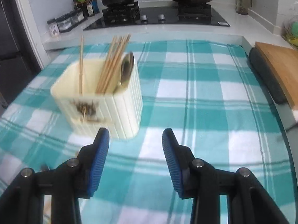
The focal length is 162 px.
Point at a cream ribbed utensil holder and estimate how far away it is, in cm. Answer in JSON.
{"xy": [101, 101], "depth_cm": 25.8}
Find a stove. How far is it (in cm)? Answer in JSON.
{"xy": [155, 17], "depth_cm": 78.2}
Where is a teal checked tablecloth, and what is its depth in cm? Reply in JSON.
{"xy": [203, 96], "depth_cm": 38.4}
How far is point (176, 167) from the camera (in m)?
0.077
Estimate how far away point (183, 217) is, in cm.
18.5
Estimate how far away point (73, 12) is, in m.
0.902
